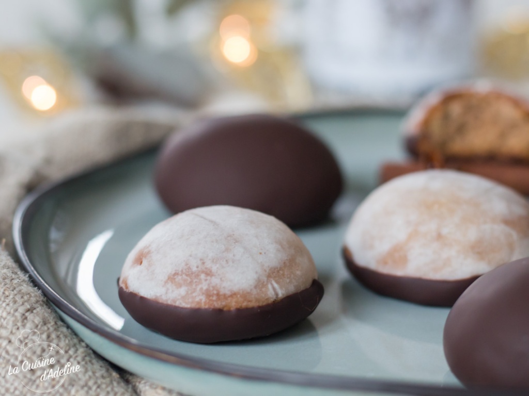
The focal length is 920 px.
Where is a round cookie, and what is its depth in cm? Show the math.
Position in the image: (220, 276)
Opposite edges: (120, 279), (316, 274)
Apparent size = √((316 − 120)² + (279 − 274)²) = 196 px
Actual size ≈ 5.0 cm
Distance from the camera = focal length × actual size / apparent size = 920 × 5.0 / 196 = 23.5 cm
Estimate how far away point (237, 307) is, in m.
0.228
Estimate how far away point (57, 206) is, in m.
0.328
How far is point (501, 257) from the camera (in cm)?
25.5
